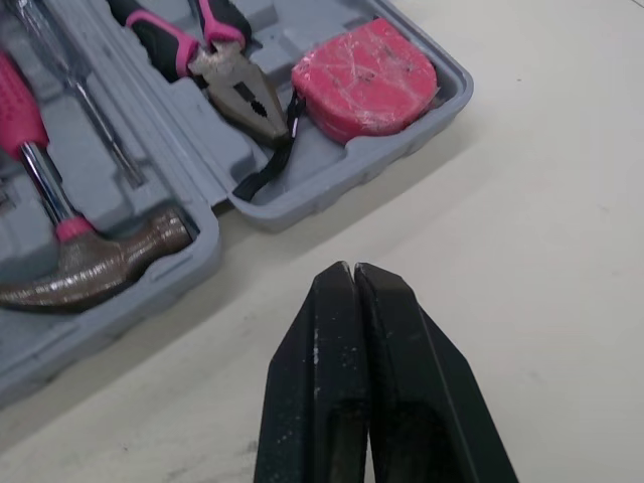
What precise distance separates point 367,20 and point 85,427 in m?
0.216

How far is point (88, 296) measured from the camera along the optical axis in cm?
13.0

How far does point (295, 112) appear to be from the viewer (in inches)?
6.76

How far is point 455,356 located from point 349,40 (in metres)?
0.157

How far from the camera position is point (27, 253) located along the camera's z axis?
138mm

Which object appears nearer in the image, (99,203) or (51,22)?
(99,203)

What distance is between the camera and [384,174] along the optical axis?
0.579 feet

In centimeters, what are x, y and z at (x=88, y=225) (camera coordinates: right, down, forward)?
(-8.7, -0.7, 14.4)

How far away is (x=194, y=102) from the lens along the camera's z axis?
0.164 meters

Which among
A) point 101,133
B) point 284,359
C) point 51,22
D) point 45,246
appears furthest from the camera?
point 51,22

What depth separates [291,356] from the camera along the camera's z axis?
6.6cm

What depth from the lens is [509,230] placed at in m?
0.168

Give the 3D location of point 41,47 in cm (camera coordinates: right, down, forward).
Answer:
(-13.1, -9.2, 18.1)

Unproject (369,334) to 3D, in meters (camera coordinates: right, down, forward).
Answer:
(0.008, 0.016, 0.070)

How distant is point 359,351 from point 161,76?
16.0cm

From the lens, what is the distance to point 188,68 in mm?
174

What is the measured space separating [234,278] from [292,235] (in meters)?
0.029

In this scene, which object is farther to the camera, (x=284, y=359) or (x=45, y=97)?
(x=45, y=97)

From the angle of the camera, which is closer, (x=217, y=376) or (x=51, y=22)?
(x=217, y=376)

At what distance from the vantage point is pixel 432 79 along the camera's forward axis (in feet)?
0.548

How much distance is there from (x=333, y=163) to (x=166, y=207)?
7.2cm

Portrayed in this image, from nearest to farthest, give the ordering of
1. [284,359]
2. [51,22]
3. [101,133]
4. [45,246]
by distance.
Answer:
[284,359], [45,246], [101,133], [51,22]

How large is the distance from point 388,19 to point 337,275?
0.157 meters
